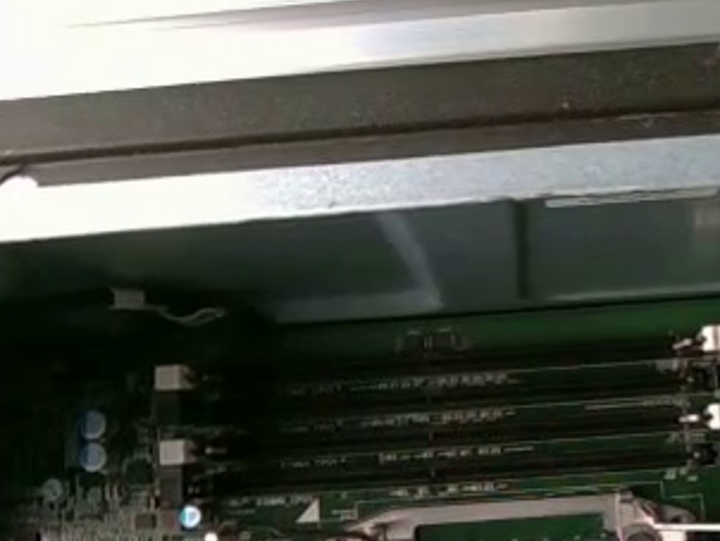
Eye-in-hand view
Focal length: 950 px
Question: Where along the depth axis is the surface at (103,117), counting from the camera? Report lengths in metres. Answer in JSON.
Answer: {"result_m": 0.131}

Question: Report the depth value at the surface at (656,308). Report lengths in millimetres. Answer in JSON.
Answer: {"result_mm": 256}

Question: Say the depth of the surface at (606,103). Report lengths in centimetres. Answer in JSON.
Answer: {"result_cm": 11.9}

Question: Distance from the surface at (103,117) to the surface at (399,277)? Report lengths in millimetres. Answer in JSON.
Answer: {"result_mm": 99}

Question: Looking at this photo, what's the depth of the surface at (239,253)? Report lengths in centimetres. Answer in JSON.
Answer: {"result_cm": 20.0}

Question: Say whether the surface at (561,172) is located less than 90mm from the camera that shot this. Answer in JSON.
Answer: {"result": false}

